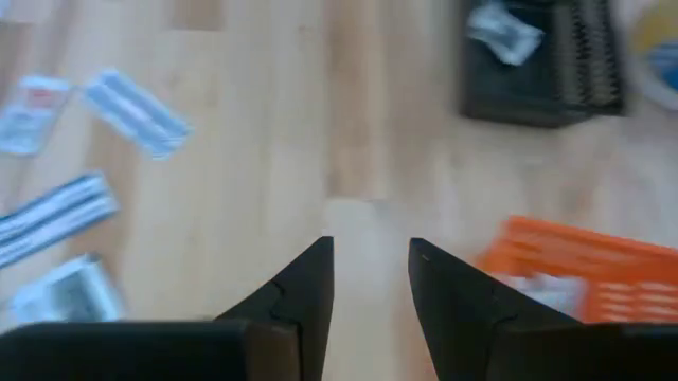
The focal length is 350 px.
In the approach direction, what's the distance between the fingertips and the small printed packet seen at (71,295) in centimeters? 8.4
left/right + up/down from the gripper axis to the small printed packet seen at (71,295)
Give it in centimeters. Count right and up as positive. (-18.1, -8.2)
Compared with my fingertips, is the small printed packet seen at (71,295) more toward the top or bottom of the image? bottom
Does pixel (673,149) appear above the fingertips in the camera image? yes
